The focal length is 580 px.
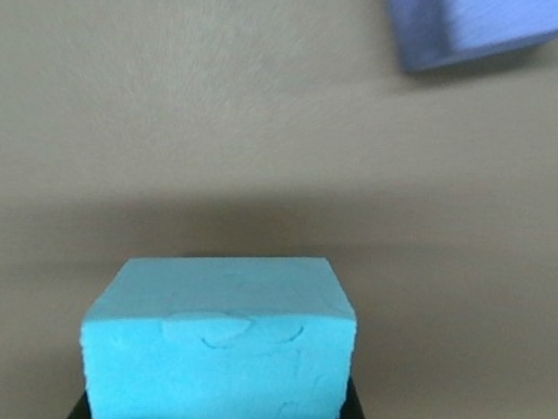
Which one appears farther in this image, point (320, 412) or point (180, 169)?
point (180, 169)

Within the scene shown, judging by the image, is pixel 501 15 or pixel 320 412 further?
pixel 501 15

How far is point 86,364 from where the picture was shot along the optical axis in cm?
12.6

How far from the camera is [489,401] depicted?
24.3cm

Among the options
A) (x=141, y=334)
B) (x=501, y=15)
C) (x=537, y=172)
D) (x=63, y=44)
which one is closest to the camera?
(x=141, y=334)

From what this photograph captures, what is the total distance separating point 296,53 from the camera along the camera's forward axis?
0.22 m

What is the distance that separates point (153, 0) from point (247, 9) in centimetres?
3.5

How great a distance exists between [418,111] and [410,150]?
0.050 ft

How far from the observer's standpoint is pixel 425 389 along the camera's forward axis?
24.0 cm

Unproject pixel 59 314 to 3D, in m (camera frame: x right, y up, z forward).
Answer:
(-0.086, -0.041, 0.225)

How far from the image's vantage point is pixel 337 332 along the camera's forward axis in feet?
0.43

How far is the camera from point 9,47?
21.0 cm

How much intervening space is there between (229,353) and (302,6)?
140 millimetres

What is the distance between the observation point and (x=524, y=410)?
244 mm

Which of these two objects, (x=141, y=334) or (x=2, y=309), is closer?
(x=141, y=334)

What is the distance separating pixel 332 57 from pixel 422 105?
3.9cm

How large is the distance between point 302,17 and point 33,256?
0.14 m

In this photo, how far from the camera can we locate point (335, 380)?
5.31 inches

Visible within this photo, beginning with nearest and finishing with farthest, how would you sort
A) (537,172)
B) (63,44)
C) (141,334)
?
(141,334)
(63,44)
(537,172)

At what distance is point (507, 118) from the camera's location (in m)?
0.23

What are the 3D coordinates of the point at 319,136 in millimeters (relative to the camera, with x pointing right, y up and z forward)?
(15, 28, 223)

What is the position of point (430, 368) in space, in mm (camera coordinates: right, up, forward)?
(61, -64, 239)

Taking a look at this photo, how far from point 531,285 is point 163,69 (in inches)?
6.63
